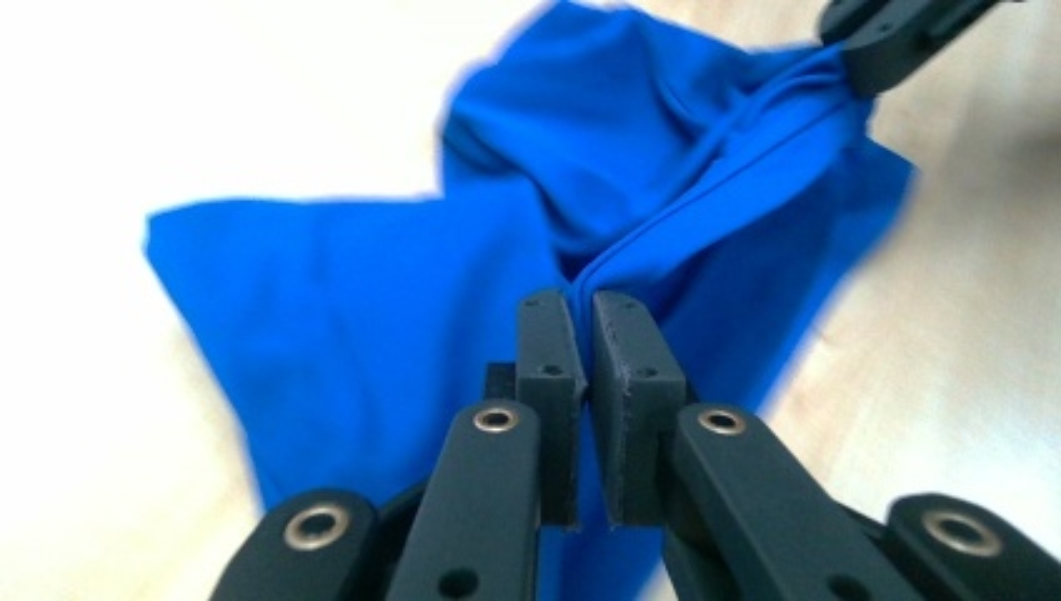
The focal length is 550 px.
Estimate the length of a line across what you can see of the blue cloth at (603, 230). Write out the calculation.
Actual size ≈ 21.5 cm
Endpoints: (233, 406), (868, 104)
Apparent size = √((868 - 233)² + (406 - 104)²) = 703 px
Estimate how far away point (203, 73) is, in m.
0.290
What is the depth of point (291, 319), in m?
0.174
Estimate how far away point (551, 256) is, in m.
0.180
